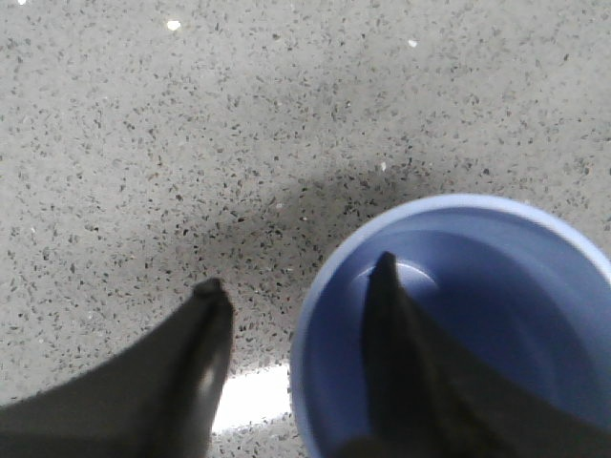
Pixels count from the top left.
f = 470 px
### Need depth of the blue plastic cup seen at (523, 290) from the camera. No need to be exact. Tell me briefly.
In camera coordinates, the blue plastic cup seen at (523, 290) has a depth of 5in.

